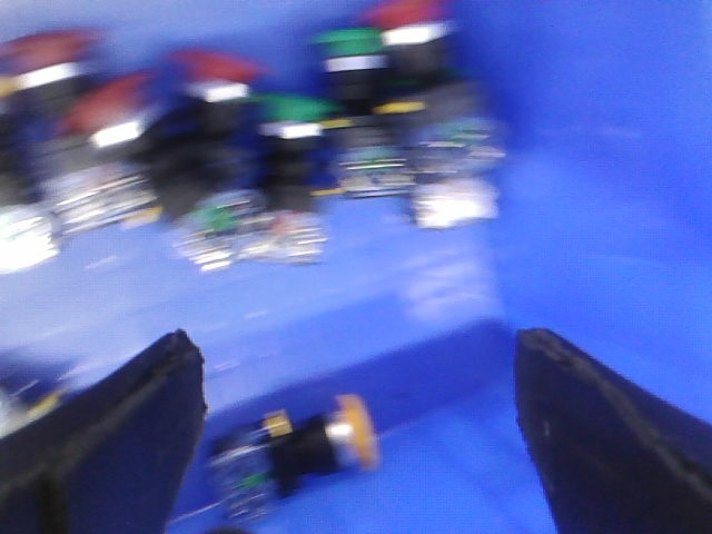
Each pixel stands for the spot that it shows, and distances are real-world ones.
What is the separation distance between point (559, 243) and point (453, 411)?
117mm

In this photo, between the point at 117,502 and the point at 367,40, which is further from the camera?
the point at 367,40

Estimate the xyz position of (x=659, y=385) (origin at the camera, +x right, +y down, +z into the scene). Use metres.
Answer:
(0.122, 0.058, 0.222)

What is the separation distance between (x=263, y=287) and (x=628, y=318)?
169mm

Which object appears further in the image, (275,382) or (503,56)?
(275,382)

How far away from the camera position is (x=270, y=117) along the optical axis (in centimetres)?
24.4

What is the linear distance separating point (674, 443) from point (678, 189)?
146 millimetres

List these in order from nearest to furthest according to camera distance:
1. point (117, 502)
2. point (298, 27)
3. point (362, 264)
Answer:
1. point (117, 502)
2. point (298, 27)
3. point (362, 264)

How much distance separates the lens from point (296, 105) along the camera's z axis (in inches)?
9.53

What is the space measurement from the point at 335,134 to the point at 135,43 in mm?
97

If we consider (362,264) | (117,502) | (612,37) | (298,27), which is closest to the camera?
(117,502)

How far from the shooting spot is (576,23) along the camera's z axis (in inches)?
8.25

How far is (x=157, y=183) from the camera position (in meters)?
0.213

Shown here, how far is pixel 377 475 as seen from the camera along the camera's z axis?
279mm

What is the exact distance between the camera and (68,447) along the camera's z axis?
0.069 metres

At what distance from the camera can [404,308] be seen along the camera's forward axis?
0.997ft

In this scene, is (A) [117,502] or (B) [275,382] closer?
(A) [117,502]

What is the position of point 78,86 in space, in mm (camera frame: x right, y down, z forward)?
(-108, -61, 213)

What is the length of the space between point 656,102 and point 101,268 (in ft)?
0.779

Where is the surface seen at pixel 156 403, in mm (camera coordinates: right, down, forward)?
(-33, 26, 90)

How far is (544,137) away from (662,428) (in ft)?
0.625

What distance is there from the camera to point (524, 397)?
0.108 meters

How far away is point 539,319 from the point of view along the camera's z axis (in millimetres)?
289
